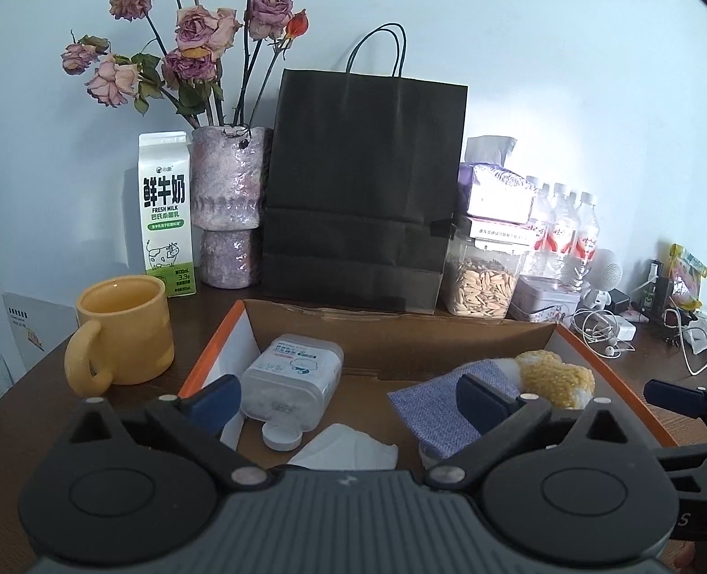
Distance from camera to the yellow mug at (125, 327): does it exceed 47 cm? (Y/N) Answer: N
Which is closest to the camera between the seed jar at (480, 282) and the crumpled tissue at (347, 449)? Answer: The crumpled tissue is in front.
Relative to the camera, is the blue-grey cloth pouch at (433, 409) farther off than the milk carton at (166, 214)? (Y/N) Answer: N
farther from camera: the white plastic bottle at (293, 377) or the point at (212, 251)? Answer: That would be the point at (212, 251).
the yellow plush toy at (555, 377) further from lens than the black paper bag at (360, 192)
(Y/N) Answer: N
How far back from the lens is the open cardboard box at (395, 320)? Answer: I'd say 12.0 in.
